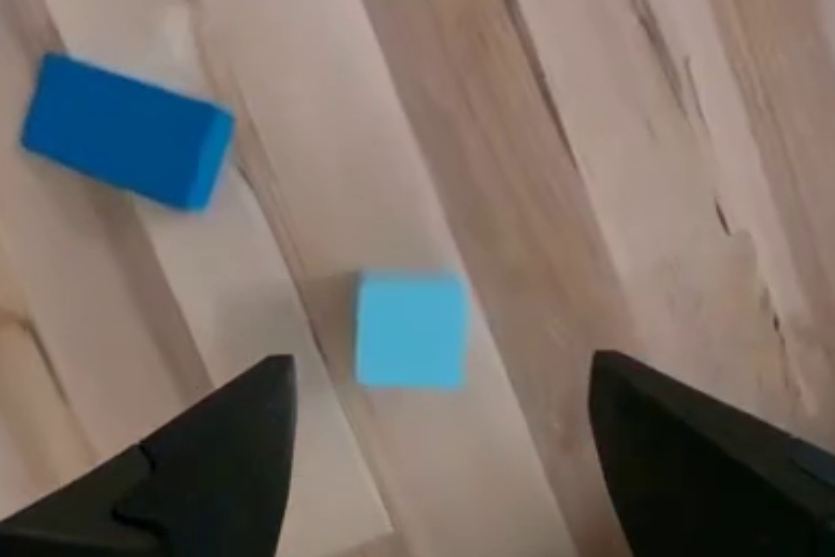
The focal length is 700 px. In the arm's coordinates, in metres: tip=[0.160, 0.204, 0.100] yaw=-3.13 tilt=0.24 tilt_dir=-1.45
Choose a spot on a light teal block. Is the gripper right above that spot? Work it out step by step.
Light teal block: at (411, 303)
Going straight down, the gripper lands at: (431, 291)
Error right in the picture ~ -0.005 m
Error up in the picture ~ -0.003 m
Picture right, in the arm's axes = (cos(yaw), sin(yaw)) = (cos(-3.13), sin(-3.13)) = (-1.000, -0.012)
Picture up, in the arm's axes = (-sin(yaw), cos(yaw)) = (0.012, -1.000)
Move = error right * picture right + error up * picture up = -0.005 * (-1.000, -0.012) + (-0.003) * (0.012, -1.000) = (0.005, 0.003) m
Goal = tip + move = (0.160, 0.204) + (0.005, 0.003) = (0.165, 0.207) m
Length of the move = sqrt(0.005**2 + 0.003**2) = 0.006 m
Lined up (within 0.02 m)? 0.006 < 0.02, so yes
